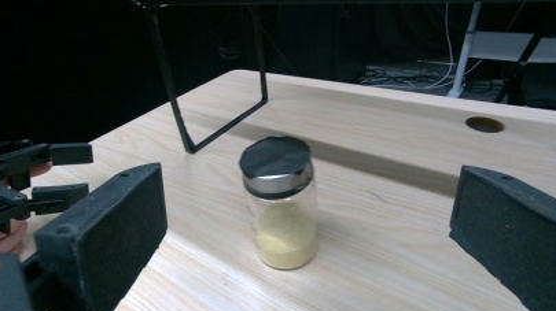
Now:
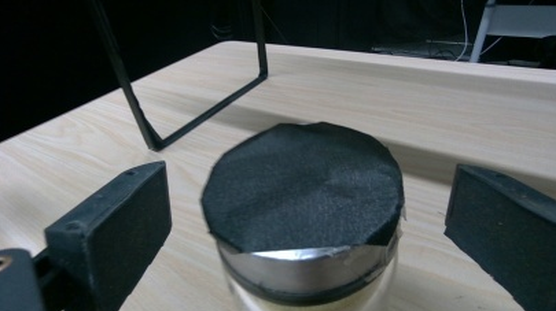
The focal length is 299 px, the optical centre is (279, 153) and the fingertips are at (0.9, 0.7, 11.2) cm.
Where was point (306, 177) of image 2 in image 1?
[277, 155]
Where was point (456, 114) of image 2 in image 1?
[394, 131]
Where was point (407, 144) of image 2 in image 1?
[356, 150]
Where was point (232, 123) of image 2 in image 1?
[242, 136]
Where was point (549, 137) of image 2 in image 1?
[447, 147]
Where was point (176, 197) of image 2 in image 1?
[207, 181]
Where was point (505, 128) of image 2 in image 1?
[423, 140]
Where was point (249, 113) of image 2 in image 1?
[254, 128]
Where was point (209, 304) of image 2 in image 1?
[231, 233]
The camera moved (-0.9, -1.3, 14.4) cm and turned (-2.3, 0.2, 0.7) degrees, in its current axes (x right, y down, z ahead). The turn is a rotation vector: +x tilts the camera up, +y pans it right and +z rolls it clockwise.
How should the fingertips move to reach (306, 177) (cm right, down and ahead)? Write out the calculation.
In image 1: (277, 155)
Lens distortion: small
Without the rotation = (277, 155) rotated by (2.3, -0.2, -0.7) degrees = (276, 143)
Parallax in y = 143 - 177 = -34 px
Pixels from centre = 143 - 153 = -10 px
Depth = (focal length * move down - pixels from centre * move ahead) / parallax = (299 * (-1.3) - (-10) * 14.4) / (-34) = (-388.7 - (-144)) / (-34) = -244.7 / (-34) = 7.2 cm
Right of the camera = (x - centre x) * depth / focal length = (306 - 279) * 7.2 / 299 = 0.7 cm
Down from the camera = (y - centre y) * depth / focal length = (177 - 153) * 7.2 / 299 = 0.6 cm
From the fingertips = (right, down, depth) - fingertips = (0.7, 0.6, 7.2) - (0.9, 0.7, 11.2) = (-0.2, -0.1, -4.0) cm
Is that point where the fingertips would close? maybe
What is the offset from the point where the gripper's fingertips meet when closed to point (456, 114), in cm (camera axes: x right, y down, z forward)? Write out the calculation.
In image 1: (394, 131)
Lens distortion: small
Without the rotation = (394, 131) rotated by (2.3, -0.2, -0.7) degrees = (393, 118)
Parallax in x = 393 - 456 = -63 px
Pixels from centre = 393 - 279 = 114 px
Depth = (focal length * move right - pixels from centre * move ahead) / parallax = (299 * (-0.9) - 114 * 14.4) / (-63) = (-269.1 - 1641.6) / (-63) = -1910.7 / (-63) = 30.3 cm
Right of the camera ~ 18.1 cm
Down from the camera ~ -4.0 cm
From the fingertips = (right, down, depth) - fingertips = (18.1, -4.0, 30.3) - (0.9, 0.7, 11.2) = (17.2, -4.7, 19.1) cm
Is that point where the fingertips would close? no
